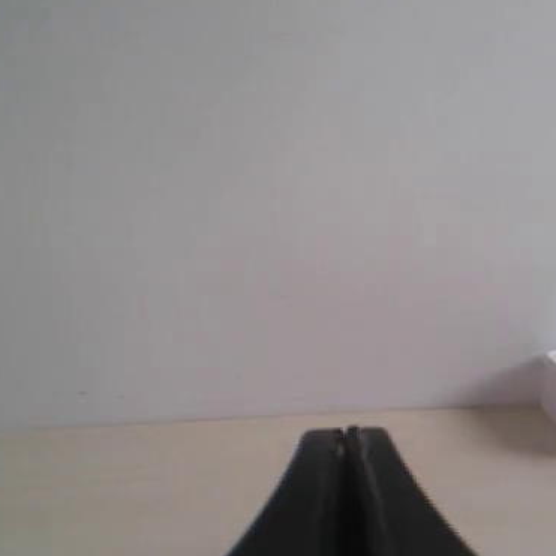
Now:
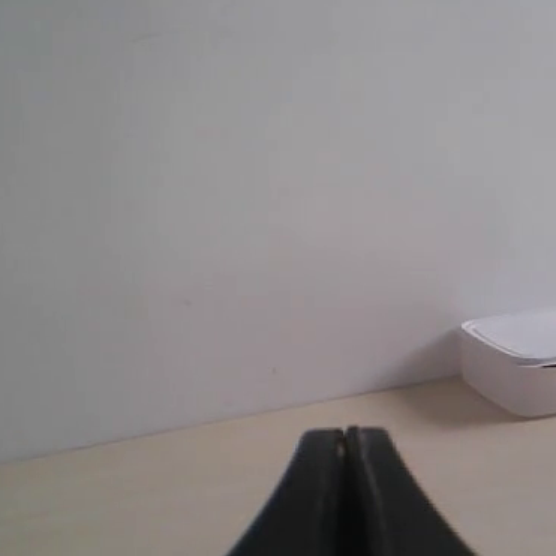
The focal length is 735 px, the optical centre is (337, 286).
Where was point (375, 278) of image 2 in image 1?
[465, 294]
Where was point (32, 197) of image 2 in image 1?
[150, 177]
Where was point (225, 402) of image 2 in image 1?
[303, 397]
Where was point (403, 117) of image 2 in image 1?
[516, 137]
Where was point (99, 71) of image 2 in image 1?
[228, 63]
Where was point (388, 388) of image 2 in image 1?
[465, 407]
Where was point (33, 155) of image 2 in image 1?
[156, 137]
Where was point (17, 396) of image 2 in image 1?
[110, 364]
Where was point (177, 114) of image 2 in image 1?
[295, 112]
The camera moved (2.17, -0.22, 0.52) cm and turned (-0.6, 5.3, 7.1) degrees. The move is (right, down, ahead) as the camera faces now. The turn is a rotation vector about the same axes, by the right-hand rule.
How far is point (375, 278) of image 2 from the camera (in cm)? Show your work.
Match in image 1: (465, 294)
Lens distortion: small
With the camera's turn undone = (465, 294) rotated by (0.6, -5.3, -7.1) degrees = (396, 275)
Parallax in x = 396 − 375 = 21 px
Pixels from centre = 396 − 337 = 59 px
Depth = (focal length × move right − pixels from centre × move ahead) / parallax = (735 × 2.17 − 59 × 0.52) / 21 = (1594.95 − 30.68) / 21 = 1564.27 / 21 = 74.5 cm
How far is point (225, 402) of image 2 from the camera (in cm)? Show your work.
Match in image 1: (303, 397)
Lens distortion: small
With the camera's turn undone = (303, 397) rotated by (0.6, -5.3, -7.1) degrees = (248, 398)
Parallax in x = 248 − 225 = 23 px
Pixels from centre = 248 − 337 = -89 px
Depth = (focal length × move right − pixels from centre × move ahead) / parallax = (735 × 2.17 − (-89) × 0.52) / 23 = (1594.95 − (-46.28)) / 23 = 1641.23 / 23 = 71.4 cm
